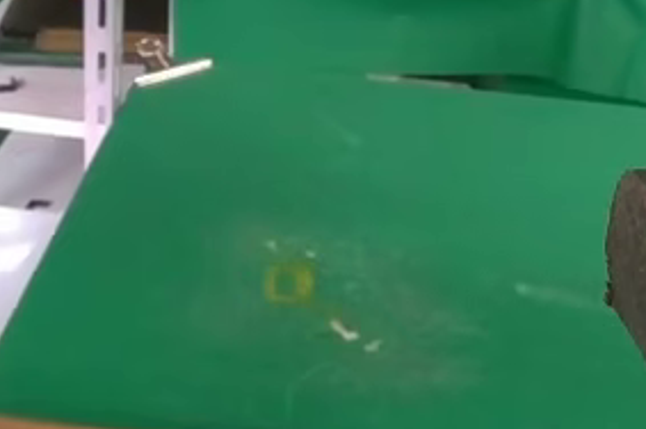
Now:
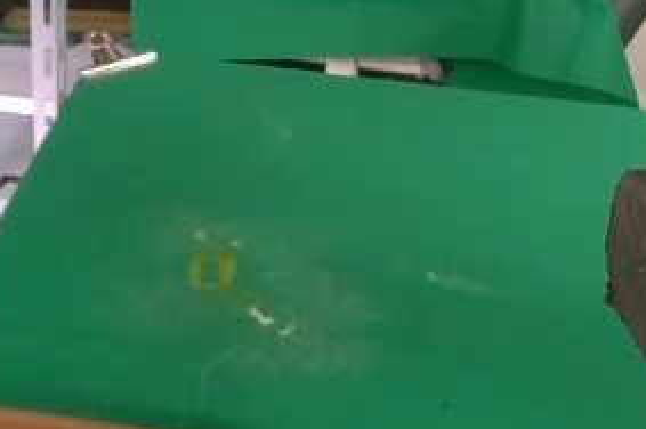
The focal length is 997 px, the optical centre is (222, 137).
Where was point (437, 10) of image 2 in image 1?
[487, 22]
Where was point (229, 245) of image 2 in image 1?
[303, 256]
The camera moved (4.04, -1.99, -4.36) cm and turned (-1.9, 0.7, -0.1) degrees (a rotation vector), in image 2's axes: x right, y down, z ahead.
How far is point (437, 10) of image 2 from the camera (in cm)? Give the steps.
Match in image 1: (487, 22)
Lens distortion: small
Corrected for the turn = (487, 22) rotated by (1.9, -0.7, 0.1) degrees = (475, -11)
Disparity in x = 475 − 437 = 38 px
Pixels from centre = 475 − 222 = 253 px
Depth = (focal length × move right − pixels from centre × move ahead) ÷ disparity = (997 × 4.04 − 253 × (-4.36)) ÷ 38 = (4027.88 − (-1103.08)) ÷ 38 = 5130.96 ÷ 38 = 135.0 cm
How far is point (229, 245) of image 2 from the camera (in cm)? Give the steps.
Match in image 1: (303, 256)
Lens distortion: small
Corrected for the turn = (303, 256) rotated by (1.9, -0.7, 0.1) degrees = (290, 223)
Disparity in x = 290 − 229 = 61 px
Pixels from centre = 290 − 222 = 68 px
Depth = (focal length × move right − pixels from centre × move ahead) ÷ disparity = (997 × 4.04 − 68 × (-4.36)) ÷ 61 = (4027.88 − (-296.48)) ÷ 61 = 4324.36 ÷ 61 = 70.9 cm
